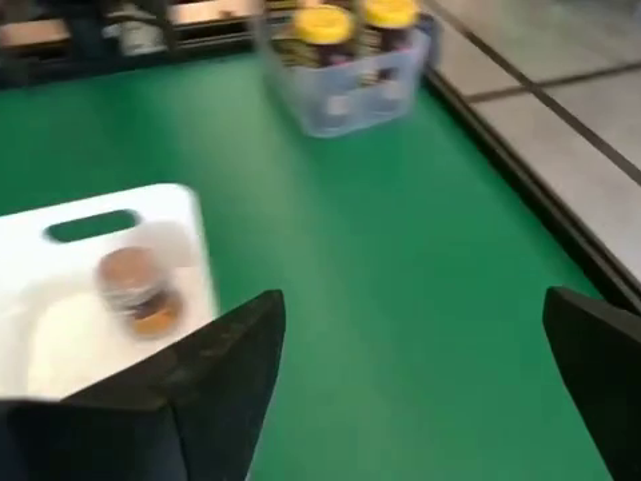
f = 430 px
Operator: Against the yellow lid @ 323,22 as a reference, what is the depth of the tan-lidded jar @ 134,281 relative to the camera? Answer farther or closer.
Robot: closer
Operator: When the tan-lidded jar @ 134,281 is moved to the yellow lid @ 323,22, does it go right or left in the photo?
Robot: right
